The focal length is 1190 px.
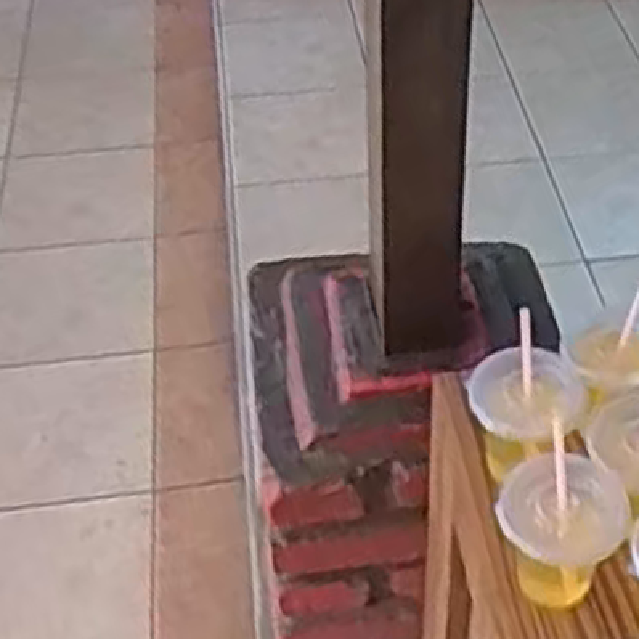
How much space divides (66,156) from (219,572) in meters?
1.028

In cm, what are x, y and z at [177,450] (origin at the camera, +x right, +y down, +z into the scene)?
(-21.4, 19.7, 188.8)

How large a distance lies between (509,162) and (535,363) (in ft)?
4.171

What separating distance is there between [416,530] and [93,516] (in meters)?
0.750

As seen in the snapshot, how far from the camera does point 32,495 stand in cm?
185.4

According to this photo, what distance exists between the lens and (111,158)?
2408 mm

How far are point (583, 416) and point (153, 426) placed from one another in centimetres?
111.2

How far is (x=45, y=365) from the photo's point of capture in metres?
2.012

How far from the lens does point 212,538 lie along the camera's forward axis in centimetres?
176.8

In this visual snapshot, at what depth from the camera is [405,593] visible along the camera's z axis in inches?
50.64

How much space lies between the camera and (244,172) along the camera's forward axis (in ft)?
7.392

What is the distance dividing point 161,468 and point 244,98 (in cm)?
91.6

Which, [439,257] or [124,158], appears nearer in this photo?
[439,257]

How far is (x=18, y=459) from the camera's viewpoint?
1883 mm

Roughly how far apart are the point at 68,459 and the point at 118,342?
229mm

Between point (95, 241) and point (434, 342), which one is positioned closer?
point (434, 342)

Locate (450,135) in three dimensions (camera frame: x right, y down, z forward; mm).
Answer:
(119, -167, 1066)

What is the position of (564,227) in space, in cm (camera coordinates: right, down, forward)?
(42.9, -16.1, 205.3)

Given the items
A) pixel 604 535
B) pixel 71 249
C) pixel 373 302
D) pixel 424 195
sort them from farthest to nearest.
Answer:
pixel 71 249
pixel 373 302
pixel 424 195
pixel 604 535

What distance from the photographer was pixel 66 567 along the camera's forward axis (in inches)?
69.16

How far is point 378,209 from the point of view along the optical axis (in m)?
1.130

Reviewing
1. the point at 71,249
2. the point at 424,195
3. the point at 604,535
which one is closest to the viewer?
the point at 604,535

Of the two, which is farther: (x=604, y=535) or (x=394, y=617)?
(x=394, y=617)
